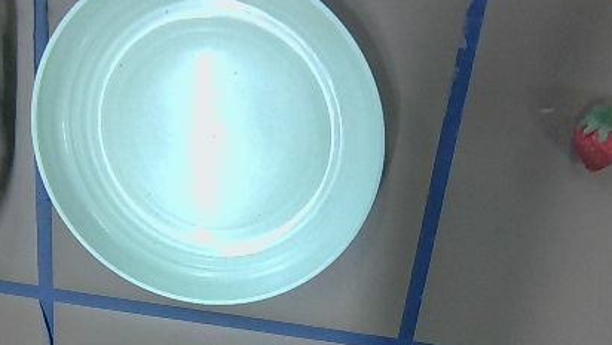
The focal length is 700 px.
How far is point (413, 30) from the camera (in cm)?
37.6
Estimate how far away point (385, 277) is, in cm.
43.3
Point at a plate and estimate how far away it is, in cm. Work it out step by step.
Location: (208, 127)
Edges: (31, 130), (385, 130)
Size in pixels = 385 − 31 = 354 px
True size ≈ 19.6 cm
Depth = focal length × true size / size in pixels = 700 × 19.6 / 354 = 38.8 cm
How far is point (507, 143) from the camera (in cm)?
39.6
